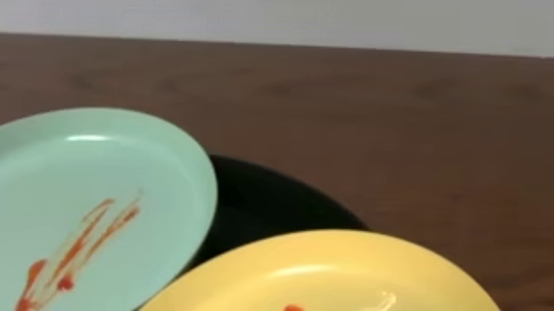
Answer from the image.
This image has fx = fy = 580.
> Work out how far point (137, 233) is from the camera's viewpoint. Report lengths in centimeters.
33.4 centimetres
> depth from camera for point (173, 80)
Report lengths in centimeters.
54.2 centimetres
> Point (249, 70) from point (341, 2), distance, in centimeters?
11.9 centimetres
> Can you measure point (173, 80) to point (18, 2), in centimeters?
23.1 centimetres
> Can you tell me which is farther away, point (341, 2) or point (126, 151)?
Point (341, 2)
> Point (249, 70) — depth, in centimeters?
55.0 centimetres
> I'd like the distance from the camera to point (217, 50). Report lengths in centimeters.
59.1 centimetres
